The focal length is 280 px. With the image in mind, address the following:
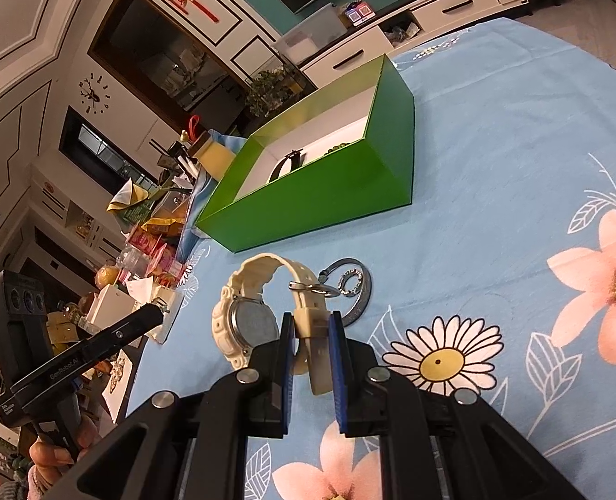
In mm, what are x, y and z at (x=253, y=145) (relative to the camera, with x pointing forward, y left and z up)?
(461, 95, 180)

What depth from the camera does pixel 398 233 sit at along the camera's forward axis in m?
0.216

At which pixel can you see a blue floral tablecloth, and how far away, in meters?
[524,206], 0.148 meters

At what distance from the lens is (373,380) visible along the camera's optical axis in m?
0.073

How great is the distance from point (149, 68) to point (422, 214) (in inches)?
179.52

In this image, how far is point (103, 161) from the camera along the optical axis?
10.606 feet

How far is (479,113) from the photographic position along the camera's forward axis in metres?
0.220

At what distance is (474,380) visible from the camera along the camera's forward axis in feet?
0.391

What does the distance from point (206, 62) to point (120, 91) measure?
1.673 metres

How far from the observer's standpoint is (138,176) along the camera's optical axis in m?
3.548

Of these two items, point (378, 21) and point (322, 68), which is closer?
point (378, 21)

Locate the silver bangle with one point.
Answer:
(355, 287)

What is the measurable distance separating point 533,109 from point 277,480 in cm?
37.4

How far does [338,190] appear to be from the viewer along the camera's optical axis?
23.4 cm

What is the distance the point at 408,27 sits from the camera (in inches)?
51.90

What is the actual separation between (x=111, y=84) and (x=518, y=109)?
10.568ft

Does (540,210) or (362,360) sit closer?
(362,360)

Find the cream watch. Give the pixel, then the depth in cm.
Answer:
(250, 313), 14.9 cm

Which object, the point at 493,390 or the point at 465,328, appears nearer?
the point at 493,390

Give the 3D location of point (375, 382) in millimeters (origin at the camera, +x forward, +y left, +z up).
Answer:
(72, -19, -37)
